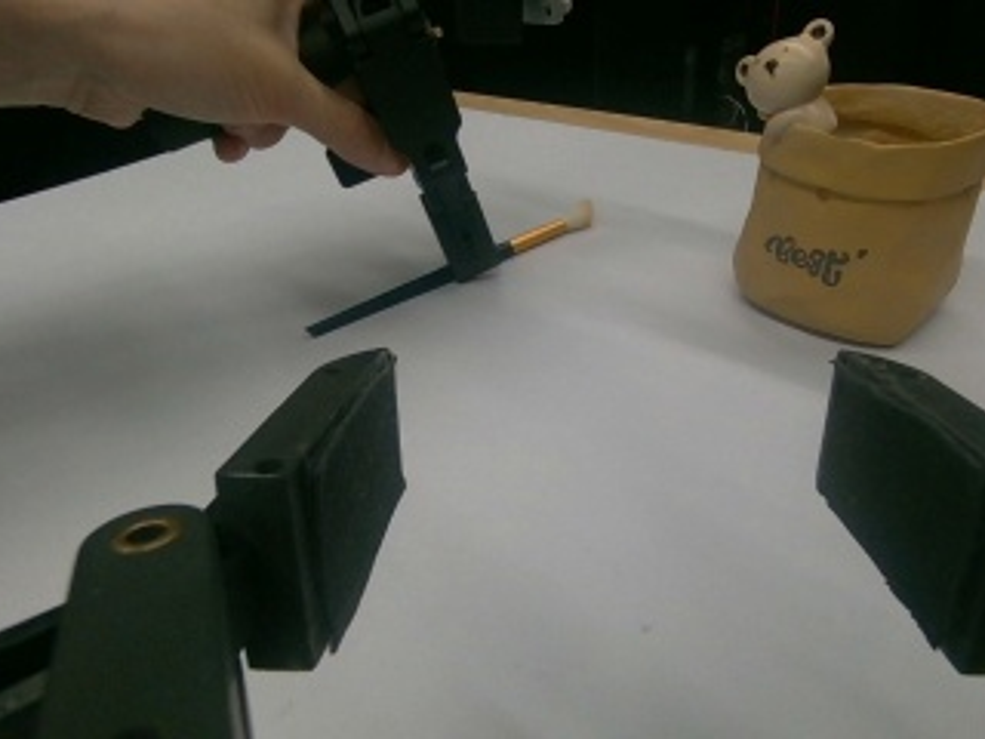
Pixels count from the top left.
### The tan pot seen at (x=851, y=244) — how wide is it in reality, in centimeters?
7.2 cm

